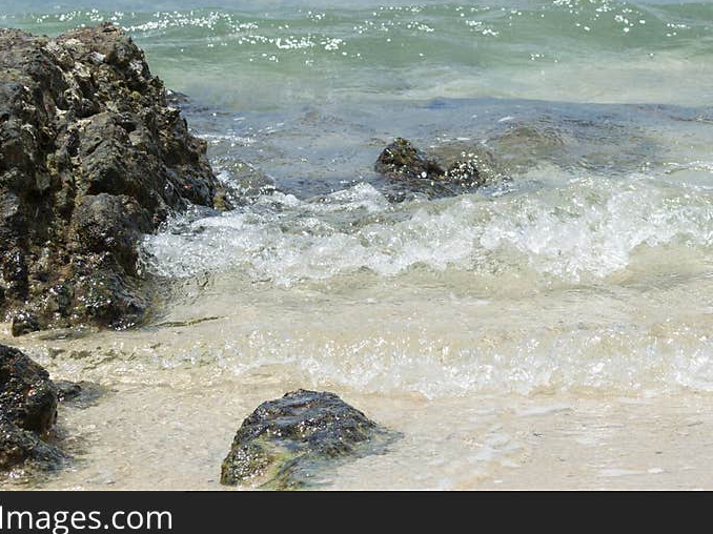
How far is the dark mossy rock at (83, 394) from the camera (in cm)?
449.2
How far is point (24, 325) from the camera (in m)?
5.184
